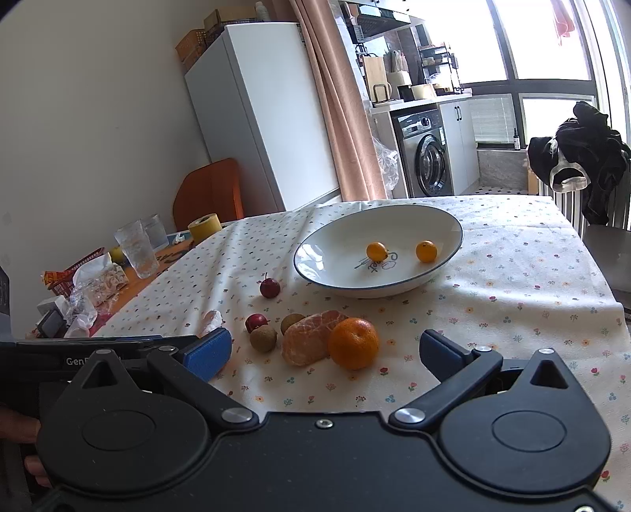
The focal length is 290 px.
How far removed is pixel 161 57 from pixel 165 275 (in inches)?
53.46

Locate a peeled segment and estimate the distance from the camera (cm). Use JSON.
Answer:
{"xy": [308, 339], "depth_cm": 25.3}

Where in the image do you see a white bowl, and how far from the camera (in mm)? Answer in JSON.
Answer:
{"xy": [323, 256], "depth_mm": 390}

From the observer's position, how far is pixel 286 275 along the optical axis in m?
0.400

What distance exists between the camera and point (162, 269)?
1.976ft

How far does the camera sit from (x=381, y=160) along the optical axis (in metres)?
1.462

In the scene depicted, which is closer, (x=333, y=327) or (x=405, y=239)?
(x=333, y=327)

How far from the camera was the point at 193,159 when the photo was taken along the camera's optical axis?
1381mm

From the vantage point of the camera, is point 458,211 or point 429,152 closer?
point 458,211

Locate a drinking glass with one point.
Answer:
(136, 248)

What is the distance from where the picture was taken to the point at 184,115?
128.6 centimetres

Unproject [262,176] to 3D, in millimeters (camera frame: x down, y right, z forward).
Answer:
(-345, -256, 1163)

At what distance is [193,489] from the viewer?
3.4 centimetres

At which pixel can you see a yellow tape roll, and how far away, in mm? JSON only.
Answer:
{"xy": [204, 227], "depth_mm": 659}

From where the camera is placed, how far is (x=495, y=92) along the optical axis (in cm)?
199.2

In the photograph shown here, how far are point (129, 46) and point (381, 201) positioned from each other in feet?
5.104

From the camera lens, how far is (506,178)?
228.6 centimetres

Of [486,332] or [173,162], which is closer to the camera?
[486,332]

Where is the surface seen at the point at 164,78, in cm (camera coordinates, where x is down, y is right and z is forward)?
(-95.0, -83.3, 115.1)

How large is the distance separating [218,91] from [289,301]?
45.65 inches

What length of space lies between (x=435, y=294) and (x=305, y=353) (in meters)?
0.142
